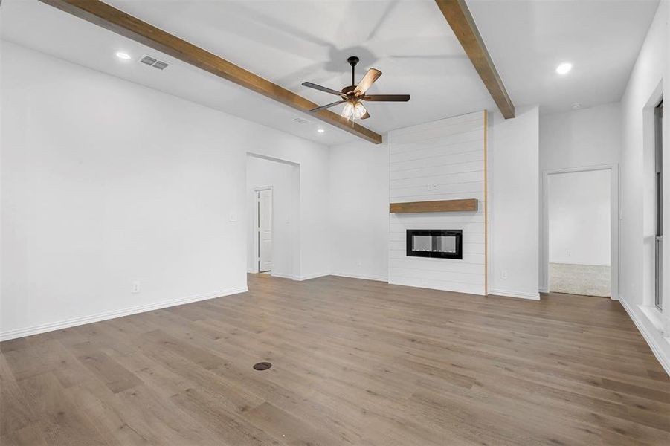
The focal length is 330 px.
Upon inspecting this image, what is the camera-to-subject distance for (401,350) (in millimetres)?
2934

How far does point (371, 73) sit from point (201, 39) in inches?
66.4

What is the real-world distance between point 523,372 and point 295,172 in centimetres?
533

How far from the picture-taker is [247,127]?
561 cm

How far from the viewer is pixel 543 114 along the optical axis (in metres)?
5.39

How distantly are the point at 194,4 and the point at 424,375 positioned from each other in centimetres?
349

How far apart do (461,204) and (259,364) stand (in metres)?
4.04

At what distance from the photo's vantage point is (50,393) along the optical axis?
2.21 m

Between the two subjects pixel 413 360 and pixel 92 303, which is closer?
pixel 413 360

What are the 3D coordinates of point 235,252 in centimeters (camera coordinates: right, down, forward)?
(-163, 48, 540)

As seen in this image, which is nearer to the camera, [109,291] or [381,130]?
[109,291]

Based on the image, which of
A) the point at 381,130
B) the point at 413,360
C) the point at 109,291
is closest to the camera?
the point at 413,360

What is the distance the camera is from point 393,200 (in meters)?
6.27

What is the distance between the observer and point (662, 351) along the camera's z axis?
263cm

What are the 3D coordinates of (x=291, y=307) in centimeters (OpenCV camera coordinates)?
(-59, 115, 450)

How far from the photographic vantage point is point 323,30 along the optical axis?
3.07m

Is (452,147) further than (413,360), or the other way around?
(452,147)

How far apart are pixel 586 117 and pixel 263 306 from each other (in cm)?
566

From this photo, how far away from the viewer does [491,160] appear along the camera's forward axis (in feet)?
17.6

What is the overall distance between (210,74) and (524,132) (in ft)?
15.0

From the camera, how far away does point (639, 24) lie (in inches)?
119

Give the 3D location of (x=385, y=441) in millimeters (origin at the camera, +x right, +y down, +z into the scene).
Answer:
(262, 1133, 1708)

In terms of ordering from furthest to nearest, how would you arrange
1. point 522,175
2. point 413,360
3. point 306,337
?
point 522,175
point 306,337
point 413,360
